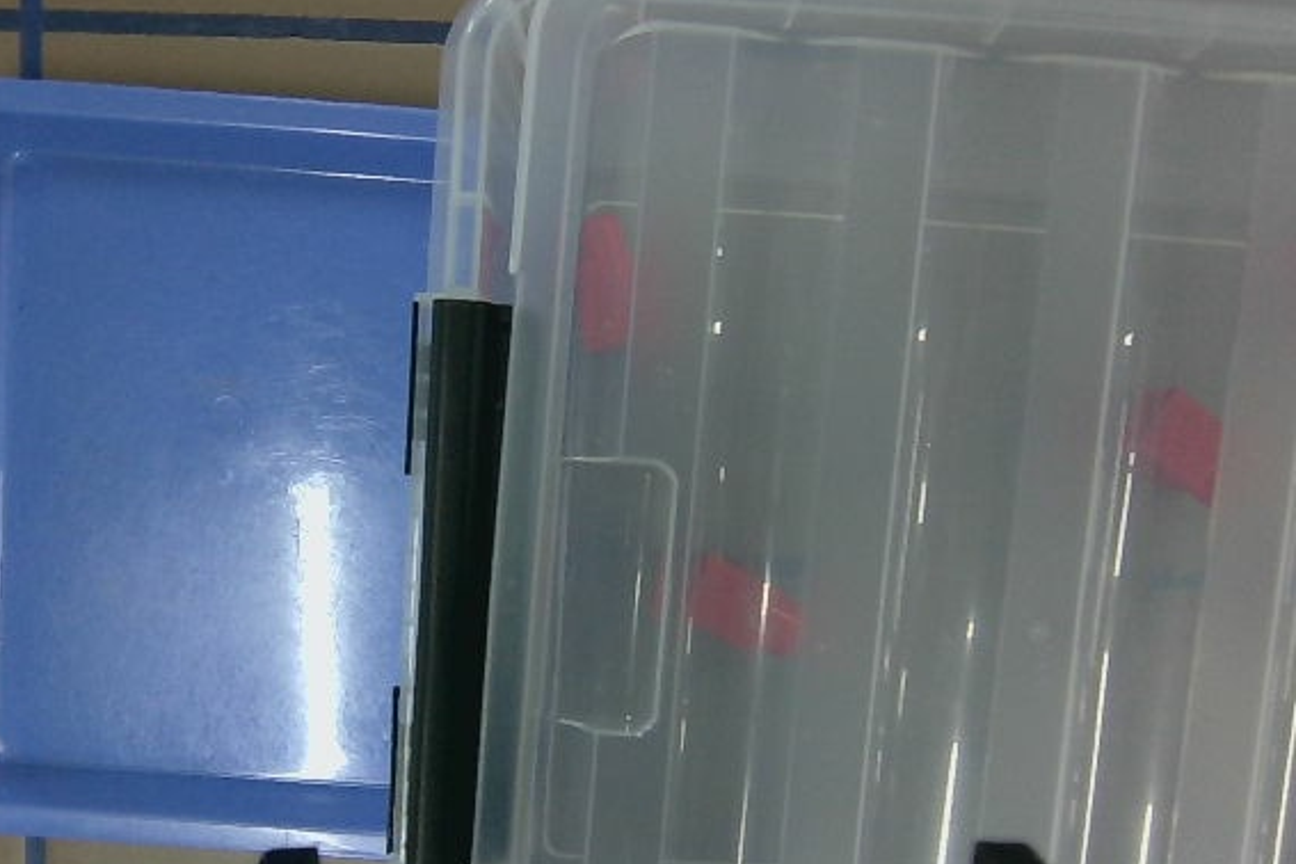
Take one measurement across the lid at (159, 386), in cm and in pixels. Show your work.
Actual span ≈ 33.3 cm
Edge pixels: (132, 840), (178, 92)
Span in pixels = √((178 - 132)² + (840 - 92)²) = 749 px
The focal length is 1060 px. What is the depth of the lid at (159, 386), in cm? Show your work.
Distance = focal length × actual span / span in pixels = 1060 × 33.3 / 749 = 47.1 cm
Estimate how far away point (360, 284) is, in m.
0.485
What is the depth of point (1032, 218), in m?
0.311
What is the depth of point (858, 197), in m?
0.313
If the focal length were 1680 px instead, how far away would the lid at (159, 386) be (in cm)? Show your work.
Distance = focal length × actual span / span in pixels = 1680 × 33.3 / 749 = 74.7 cm
